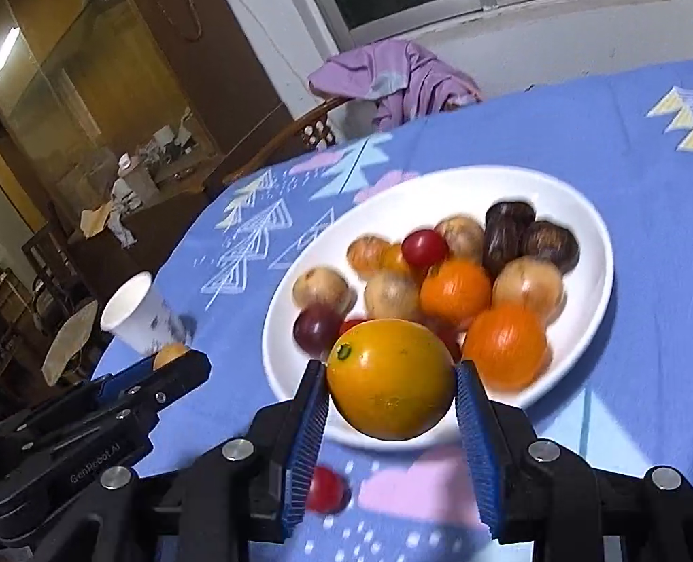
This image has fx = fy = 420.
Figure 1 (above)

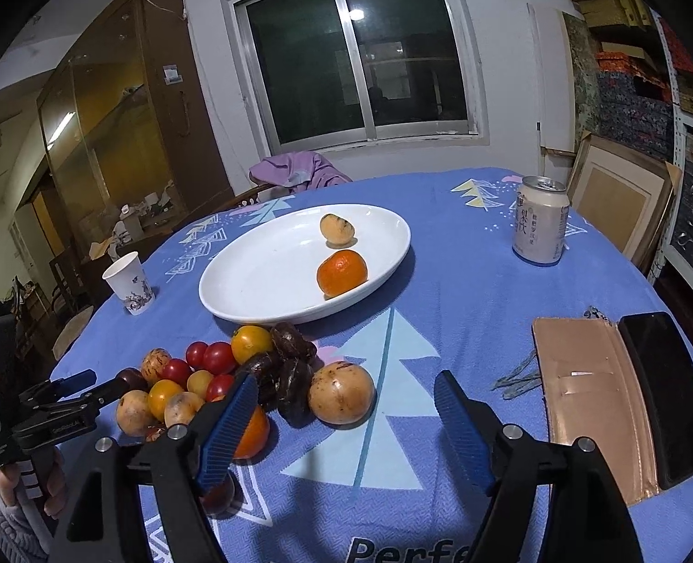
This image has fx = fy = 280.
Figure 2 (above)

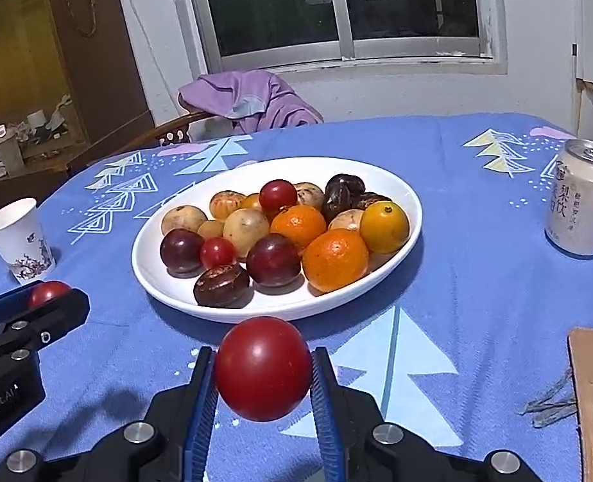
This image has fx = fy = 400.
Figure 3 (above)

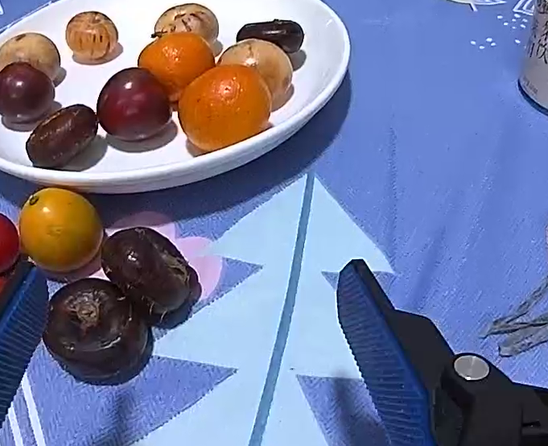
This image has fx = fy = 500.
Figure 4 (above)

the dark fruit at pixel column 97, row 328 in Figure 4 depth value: 174 mm
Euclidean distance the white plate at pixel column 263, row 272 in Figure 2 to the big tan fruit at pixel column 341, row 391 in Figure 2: 232 mm
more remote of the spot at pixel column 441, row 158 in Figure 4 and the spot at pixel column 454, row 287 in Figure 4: the spot at pixel column 441, row 158 in Figure 4
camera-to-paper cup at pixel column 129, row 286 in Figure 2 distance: 332 mm
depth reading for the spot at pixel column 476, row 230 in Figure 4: 229 mm
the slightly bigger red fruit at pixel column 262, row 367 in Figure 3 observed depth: 104 mm
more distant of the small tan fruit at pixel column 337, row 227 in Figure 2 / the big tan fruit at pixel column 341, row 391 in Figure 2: the small tan fruit
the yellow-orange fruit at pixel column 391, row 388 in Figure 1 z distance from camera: 107 mm
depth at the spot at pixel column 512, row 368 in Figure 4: 180 mm
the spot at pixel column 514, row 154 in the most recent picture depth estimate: 265 mm
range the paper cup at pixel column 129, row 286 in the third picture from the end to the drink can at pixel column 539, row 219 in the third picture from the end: 536 mm
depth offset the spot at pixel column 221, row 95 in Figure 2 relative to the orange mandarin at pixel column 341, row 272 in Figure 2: 901 mm
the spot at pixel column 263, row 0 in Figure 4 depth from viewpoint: 349 mm
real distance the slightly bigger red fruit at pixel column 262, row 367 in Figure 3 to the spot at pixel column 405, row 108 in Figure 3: 1385 mm
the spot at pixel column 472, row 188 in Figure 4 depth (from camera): 248 mm
